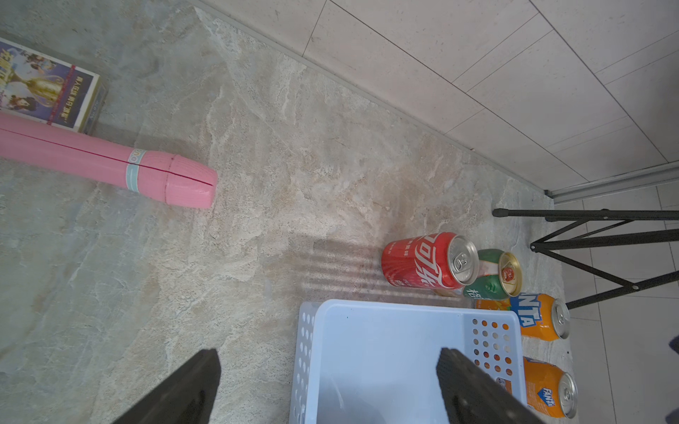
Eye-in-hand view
[request] offset fingertips→the pink roll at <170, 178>, gripper frame, all three axes
(A) 5.5in to the right / 1.0in up / 5.5in forward
(B) 5.5in to the left / 1.0in up / 5.5in forward
(C) 5.5in to the right / 1.0in down / 5.5in forward
(D) 5.5in to the left / 1.0in down / 5.5in forward
[reply] B
[request] How far forward until the jaws are level with the red can at <435, 261>?
(A) 0.8in
(B) 3.1in
(C) 6.1in
(D) 1.6in
[reply] C
[request] How far are the pincers' tips from the bright green can at <496, 284>?
(A) 11.3in
(B) 5.5in
(C) 2.7in
[reply] A
[request] Tell the distance of the fingers tips to the basket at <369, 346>.
(A) 16.4in
(B) 27.5in
(C) 9.8in
[reply] C
[request] Where is the red can at <435, 261> left-right relative to the gripper fingers, and how far?
(A) 4.6in to the right
(B) 4.6in to the left
[reply] A
